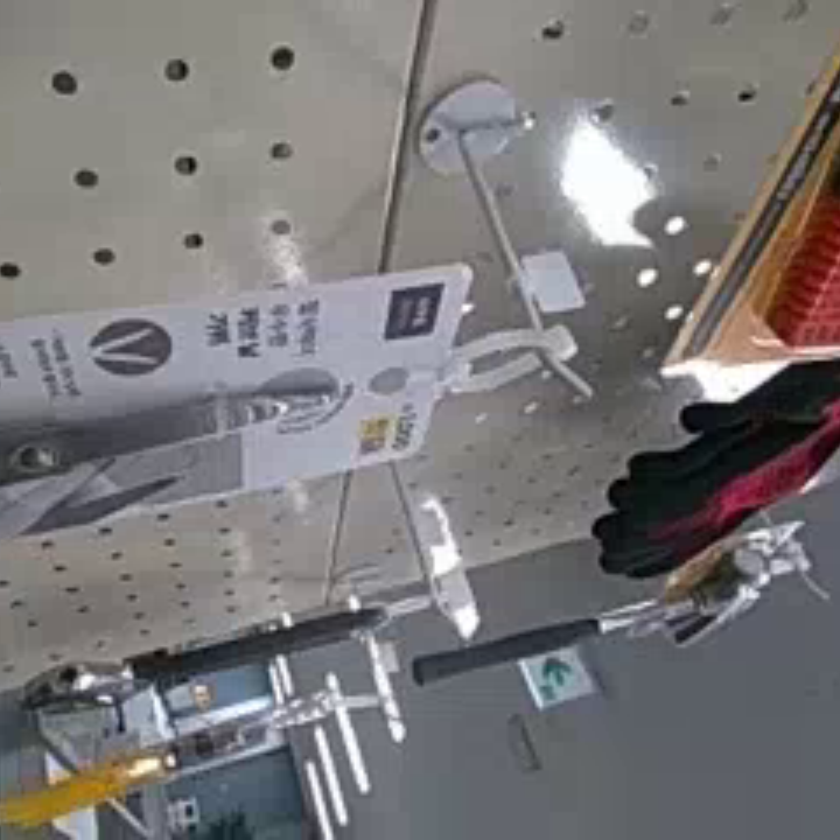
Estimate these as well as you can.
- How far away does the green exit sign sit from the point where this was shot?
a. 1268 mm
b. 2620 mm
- b. 2620 mm
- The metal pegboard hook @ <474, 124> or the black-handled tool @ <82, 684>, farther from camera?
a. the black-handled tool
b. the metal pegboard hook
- a. the black-handled tool
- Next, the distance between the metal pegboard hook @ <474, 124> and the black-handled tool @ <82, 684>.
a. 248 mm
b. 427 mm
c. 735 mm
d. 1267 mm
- a. 248 mm
